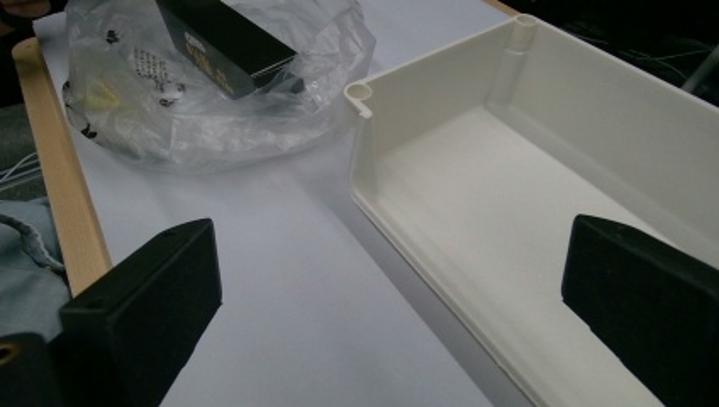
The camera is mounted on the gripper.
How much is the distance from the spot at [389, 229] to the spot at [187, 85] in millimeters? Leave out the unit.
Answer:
264
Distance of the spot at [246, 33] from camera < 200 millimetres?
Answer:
No
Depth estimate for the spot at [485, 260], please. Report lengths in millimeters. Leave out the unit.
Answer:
263
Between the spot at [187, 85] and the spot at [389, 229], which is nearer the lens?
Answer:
spot at [389, 229]
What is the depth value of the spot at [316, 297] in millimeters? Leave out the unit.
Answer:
245
